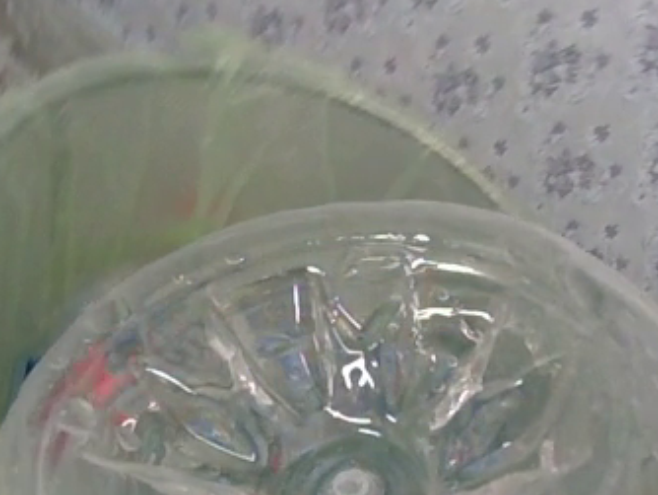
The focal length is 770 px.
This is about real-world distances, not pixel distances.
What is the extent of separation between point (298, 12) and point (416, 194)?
352 mm

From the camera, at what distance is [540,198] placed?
0.65 meters

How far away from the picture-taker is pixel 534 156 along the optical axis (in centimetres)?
63.7

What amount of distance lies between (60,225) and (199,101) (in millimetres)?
85

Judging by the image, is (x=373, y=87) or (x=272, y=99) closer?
(x=272, y=99)

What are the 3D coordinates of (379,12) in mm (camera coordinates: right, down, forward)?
(43, -190, 651)

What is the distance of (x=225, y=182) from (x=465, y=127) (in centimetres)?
31.7

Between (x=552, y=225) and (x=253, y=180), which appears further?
(x=552, y=225)

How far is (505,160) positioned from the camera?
65.3 cm

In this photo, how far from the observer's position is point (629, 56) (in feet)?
1.82

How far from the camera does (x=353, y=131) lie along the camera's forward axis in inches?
15.28

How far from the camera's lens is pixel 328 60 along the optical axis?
70.1cm

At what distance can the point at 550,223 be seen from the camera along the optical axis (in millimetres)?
660

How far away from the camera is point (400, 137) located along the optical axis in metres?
0.39

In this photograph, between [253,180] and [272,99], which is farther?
[253,180]

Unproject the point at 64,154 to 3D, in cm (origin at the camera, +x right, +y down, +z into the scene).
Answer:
(-11.0, -3.8, 33.6)

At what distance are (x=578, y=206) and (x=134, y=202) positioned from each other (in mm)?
391
